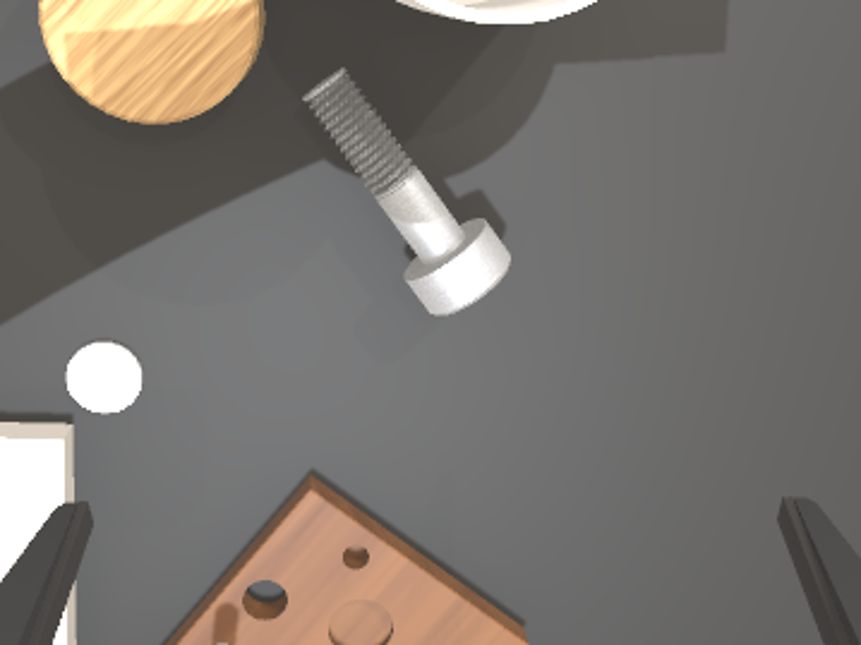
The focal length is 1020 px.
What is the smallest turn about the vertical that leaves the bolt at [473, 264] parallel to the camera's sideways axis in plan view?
55 degrees.

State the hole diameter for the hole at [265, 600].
0.6 inches.

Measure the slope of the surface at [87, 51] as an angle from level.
0 degrees.

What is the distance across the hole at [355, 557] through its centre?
0.3 inches.

